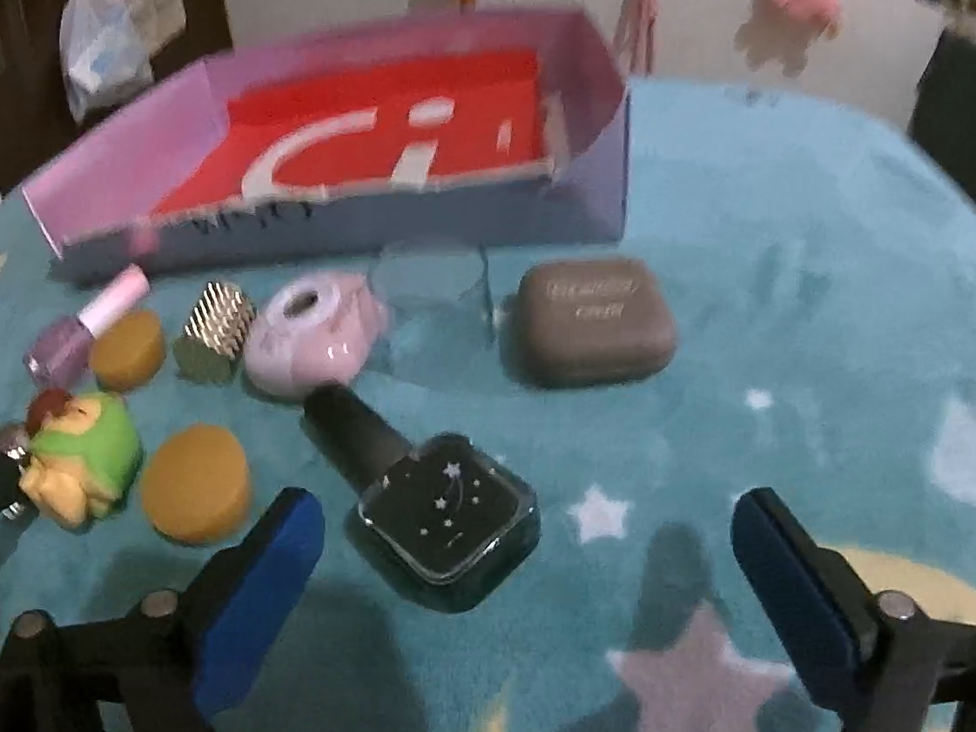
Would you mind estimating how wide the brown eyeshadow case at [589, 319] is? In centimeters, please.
Roughly 4.9 cm
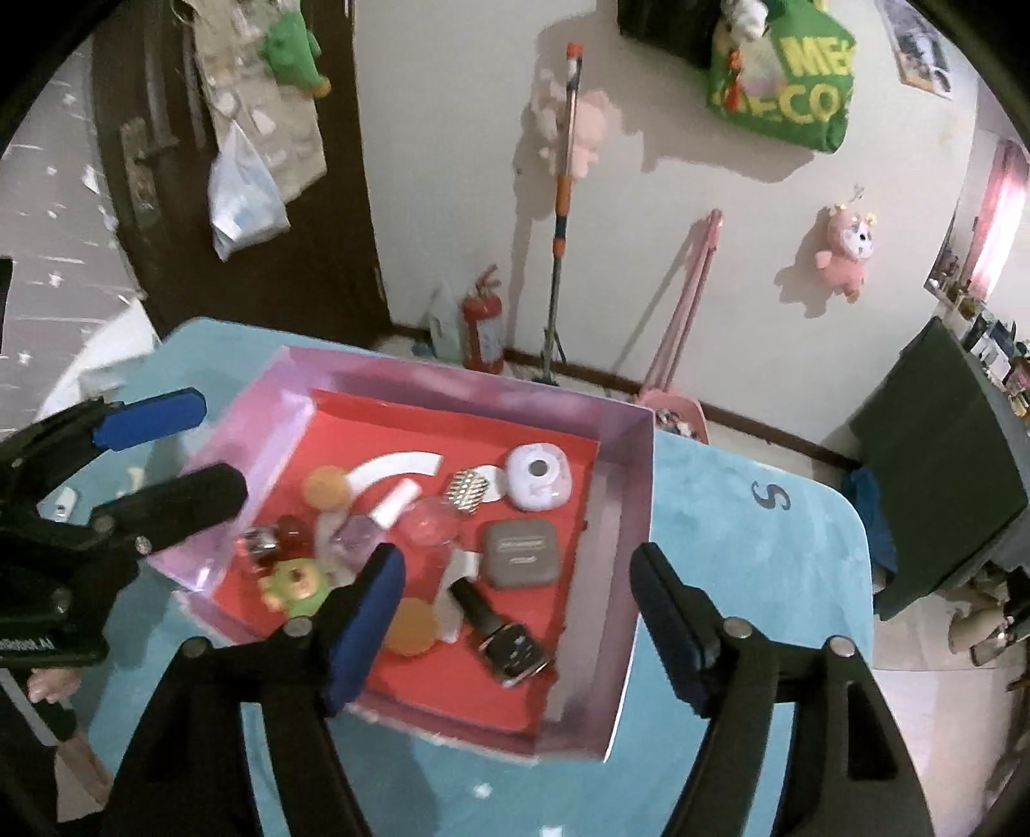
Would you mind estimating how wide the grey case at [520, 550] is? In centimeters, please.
Roughly 4.8 cm
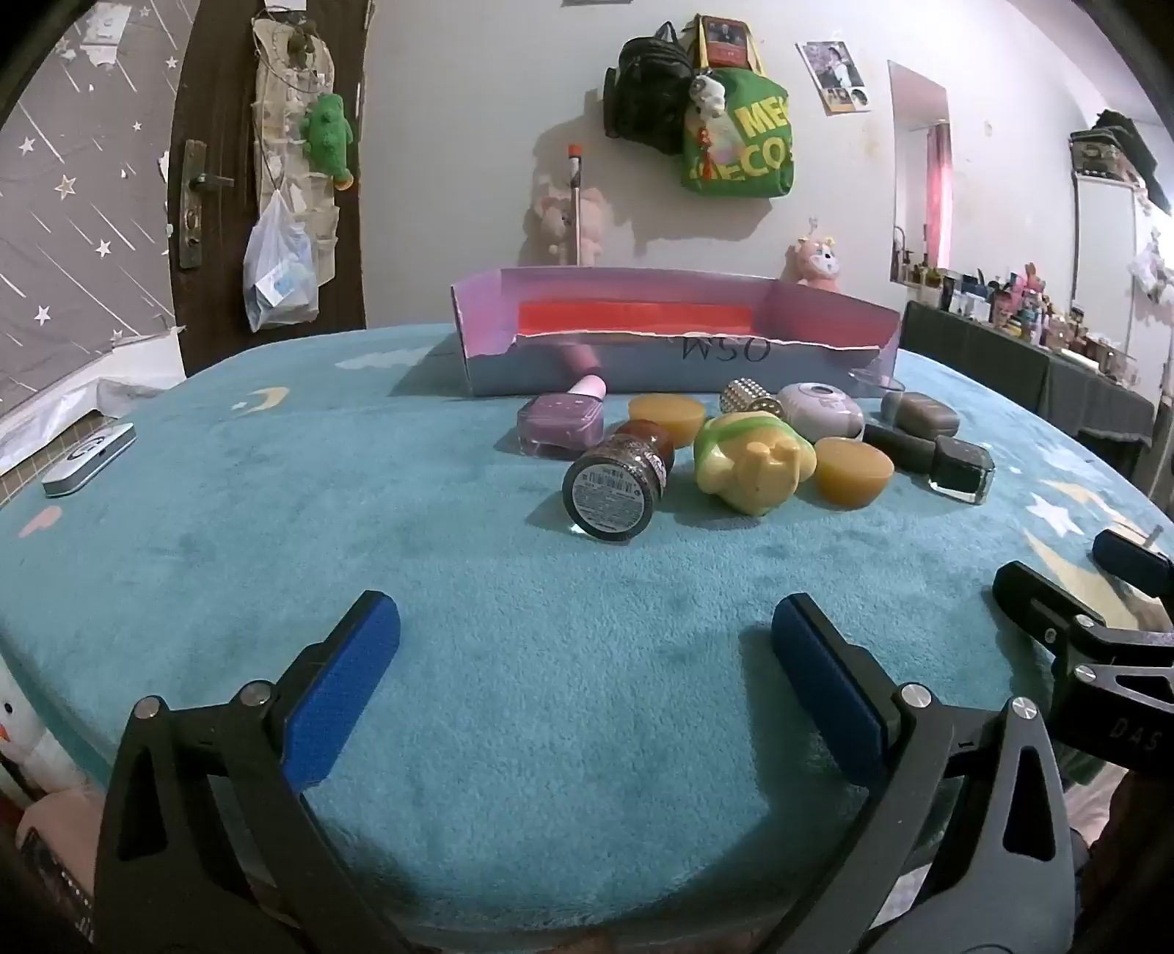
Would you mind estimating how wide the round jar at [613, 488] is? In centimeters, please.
Roughly 2.9 cm
